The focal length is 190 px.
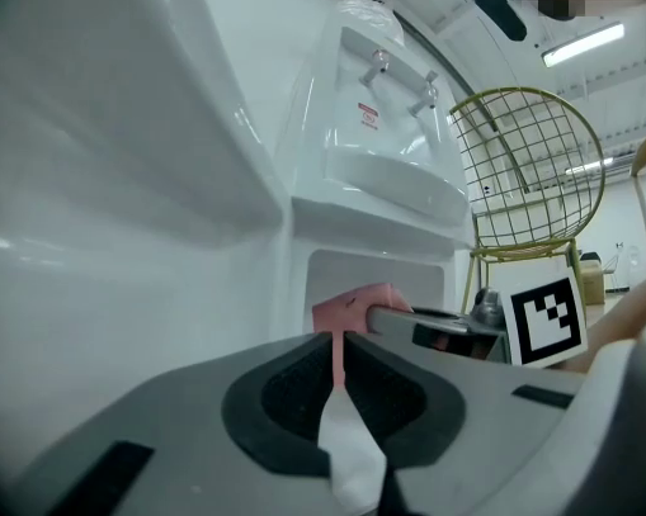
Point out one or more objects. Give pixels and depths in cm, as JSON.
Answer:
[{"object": "cloth", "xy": [352, 308], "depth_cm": 21.1}]

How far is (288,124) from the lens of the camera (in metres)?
0.15

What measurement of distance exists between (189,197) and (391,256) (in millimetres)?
216

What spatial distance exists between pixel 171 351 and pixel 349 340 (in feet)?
0.30

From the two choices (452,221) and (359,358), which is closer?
(359,358)

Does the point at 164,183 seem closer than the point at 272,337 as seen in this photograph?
Yes

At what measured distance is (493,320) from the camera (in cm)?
12.1

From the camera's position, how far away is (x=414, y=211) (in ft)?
0.62

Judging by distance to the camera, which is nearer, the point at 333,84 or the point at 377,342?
the point at 377,342

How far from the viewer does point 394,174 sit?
158 millimetres

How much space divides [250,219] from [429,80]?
1.312 feet

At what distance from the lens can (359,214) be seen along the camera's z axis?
0.553ft

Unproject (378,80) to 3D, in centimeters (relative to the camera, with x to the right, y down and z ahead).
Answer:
(9.6, -31.4, 24.8)

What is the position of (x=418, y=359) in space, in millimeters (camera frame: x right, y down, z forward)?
(40, 45, 73)

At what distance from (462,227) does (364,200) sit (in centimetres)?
17.7

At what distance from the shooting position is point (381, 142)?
228 mm

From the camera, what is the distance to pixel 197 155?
0.06 meters

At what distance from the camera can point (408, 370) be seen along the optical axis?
66 millimetres
